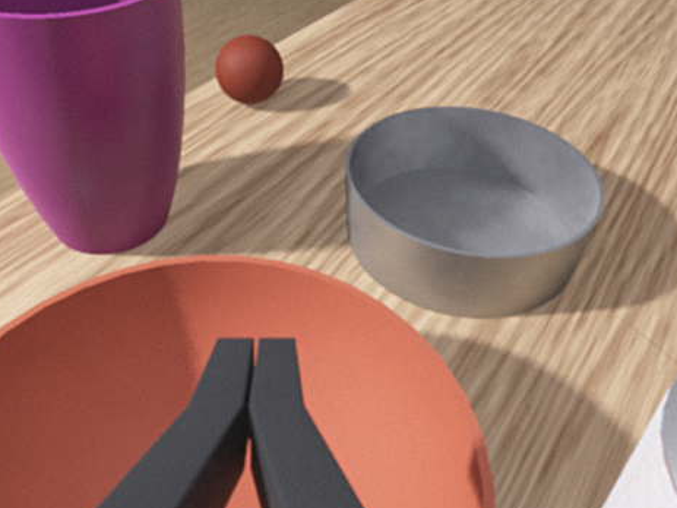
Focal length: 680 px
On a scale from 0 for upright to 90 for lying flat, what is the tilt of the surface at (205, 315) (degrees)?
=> 25 deg
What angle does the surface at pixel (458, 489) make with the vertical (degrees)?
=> 21 deg
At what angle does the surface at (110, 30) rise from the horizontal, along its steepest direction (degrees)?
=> 90 deg
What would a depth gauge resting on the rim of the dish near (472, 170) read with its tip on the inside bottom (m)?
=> 0.037 metres
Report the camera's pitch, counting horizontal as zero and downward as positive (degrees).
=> 43 deg
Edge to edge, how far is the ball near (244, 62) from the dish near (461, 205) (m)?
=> 0.092 metres
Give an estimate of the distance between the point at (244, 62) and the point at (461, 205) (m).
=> 0.154 metres
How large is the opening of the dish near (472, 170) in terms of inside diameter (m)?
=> 0.115 metres
